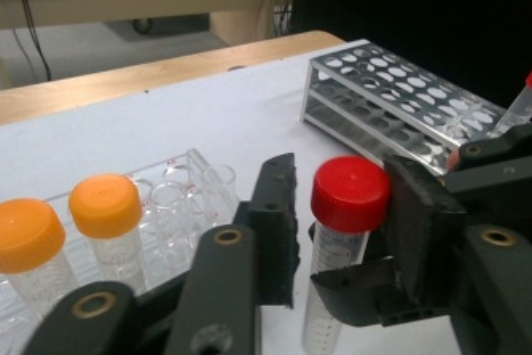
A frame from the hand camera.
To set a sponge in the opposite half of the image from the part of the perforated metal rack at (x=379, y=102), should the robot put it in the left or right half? Left.
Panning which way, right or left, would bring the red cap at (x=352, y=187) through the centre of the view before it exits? Right.
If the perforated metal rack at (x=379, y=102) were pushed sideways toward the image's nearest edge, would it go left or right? Right.
